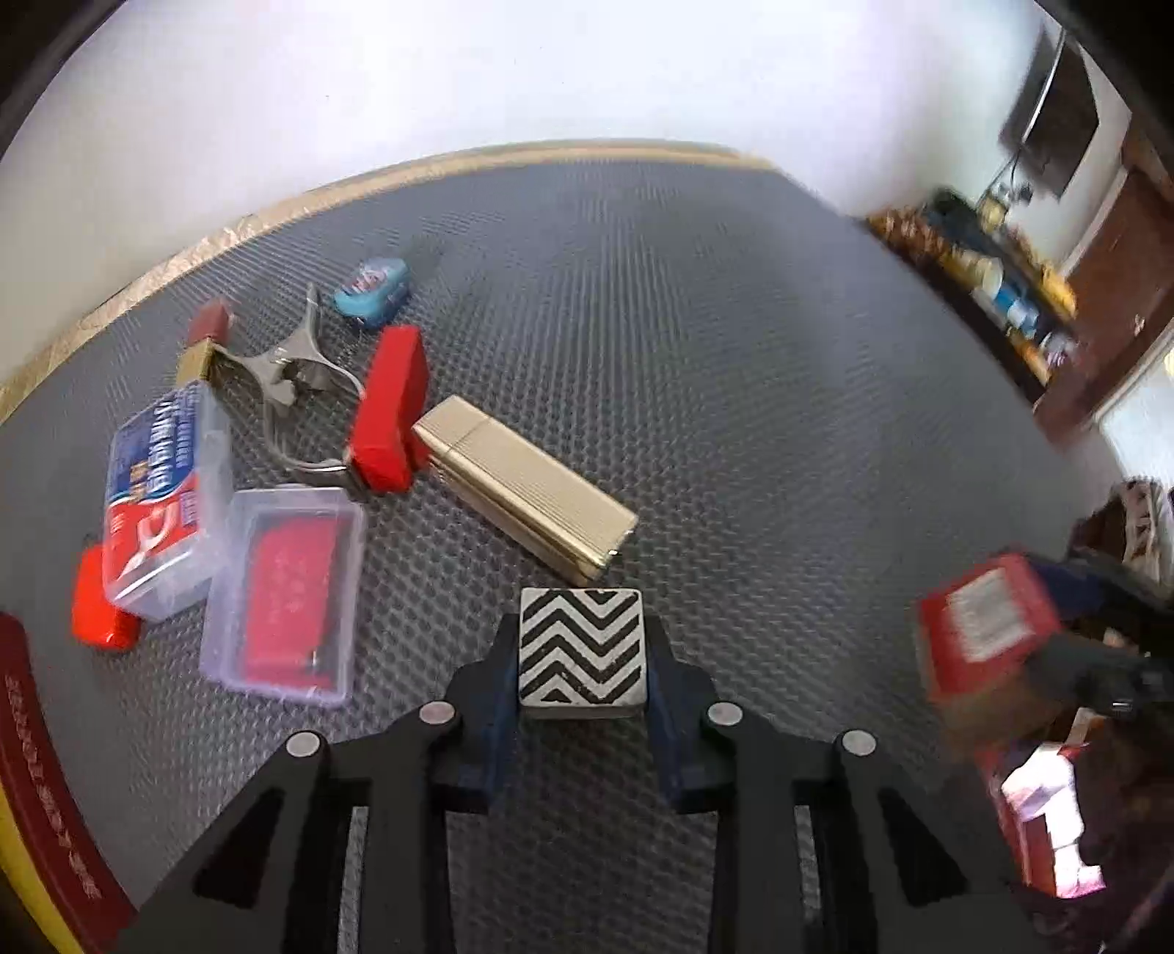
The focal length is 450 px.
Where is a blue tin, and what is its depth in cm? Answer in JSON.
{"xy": [371, 288], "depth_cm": 19.1}
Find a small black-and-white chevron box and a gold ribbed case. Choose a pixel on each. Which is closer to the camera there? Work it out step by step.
Small black-and-white chevron box: at (582, 654), depth ≈ 10.3 cm
Gold ribbed case: at (525, 489), depth ≈ 14.8 cm
Depths: 10.3 < 14.8
Answer: small black-and-white chevron box
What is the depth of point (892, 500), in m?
0.19
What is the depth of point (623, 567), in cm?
16.1
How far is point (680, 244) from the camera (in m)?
0.27
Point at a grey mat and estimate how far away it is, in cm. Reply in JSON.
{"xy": [698, 331], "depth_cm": 22.6}
